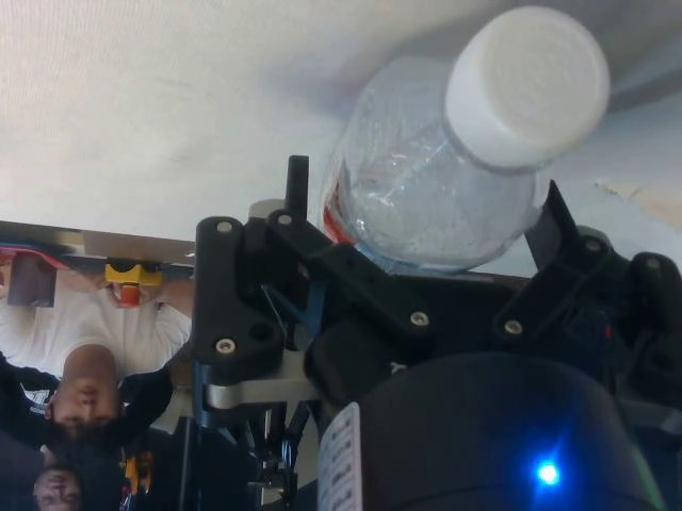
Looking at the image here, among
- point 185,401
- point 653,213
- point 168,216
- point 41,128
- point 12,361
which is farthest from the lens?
point 185,401

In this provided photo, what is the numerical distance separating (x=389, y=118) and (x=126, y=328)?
5.883 feet

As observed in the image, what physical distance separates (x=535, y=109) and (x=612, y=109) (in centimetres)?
12.2

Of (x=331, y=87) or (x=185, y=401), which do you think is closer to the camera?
(x=331, y=87)

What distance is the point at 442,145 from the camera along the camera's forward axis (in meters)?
0.164

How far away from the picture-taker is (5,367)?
2.045 m

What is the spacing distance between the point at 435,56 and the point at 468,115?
0.229ft

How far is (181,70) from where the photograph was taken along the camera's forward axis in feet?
0.750

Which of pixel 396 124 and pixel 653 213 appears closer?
pixel 396 124

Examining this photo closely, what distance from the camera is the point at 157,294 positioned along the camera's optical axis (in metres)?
1.641

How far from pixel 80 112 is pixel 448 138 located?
184 mm

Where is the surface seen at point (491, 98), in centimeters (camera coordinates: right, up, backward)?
(3.1, 3.5, -13.6)

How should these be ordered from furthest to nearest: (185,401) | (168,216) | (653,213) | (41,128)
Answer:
(185,401), (168,216), (653,213), (41,128)

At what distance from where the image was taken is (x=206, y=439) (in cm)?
383.6

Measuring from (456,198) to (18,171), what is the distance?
319 millimetres

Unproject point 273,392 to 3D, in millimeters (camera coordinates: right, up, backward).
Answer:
(-15, -27, -141)

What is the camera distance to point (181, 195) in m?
0.430

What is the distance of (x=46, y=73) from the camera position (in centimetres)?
23.9

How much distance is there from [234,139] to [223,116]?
1.28 inches

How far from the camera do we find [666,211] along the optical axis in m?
0.355

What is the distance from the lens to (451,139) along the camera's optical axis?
0.161m

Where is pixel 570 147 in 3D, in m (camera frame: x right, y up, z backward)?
(0.049, 0.026, -0.142)

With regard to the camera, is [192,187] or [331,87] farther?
[192,187]
